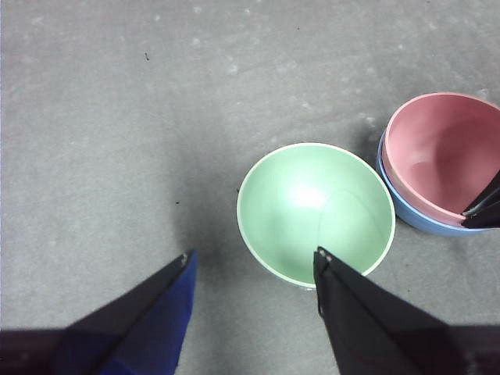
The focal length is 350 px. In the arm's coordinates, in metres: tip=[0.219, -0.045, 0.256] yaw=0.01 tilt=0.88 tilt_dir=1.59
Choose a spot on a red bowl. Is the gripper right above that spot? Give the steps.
Red bowl: pixel (437, 156)
Spot straight below the gripper: (261, 343)
Error right in the picture: about 0.215 m
Error up in the picture: about 0.200 m
Picture right, in the arm's axes = (cos(yaw), sin(yaw)) = (cos(0.01), sin(0.01)) = (1.000, 0.010)
Picture up, in the arm's axes = (-sin(yaw), cos(yaw)) = (-0.010, 1.000)
Move = error right * picture right + error up * picture up = 0.215 * (1.000, 0.010) + 0.200 * (-0.010, 1.000) = (0.213, 0.202) m
Target = tip + move = (0.219, -0.045) + (0.213, 0.202) = (0.432, 0.157) m
Length of the move = sqrt(0.213^2 + 0.202^2) = 0.294 m
Lined up (within 0.02 m)? 0.294 >= 0.02, so no
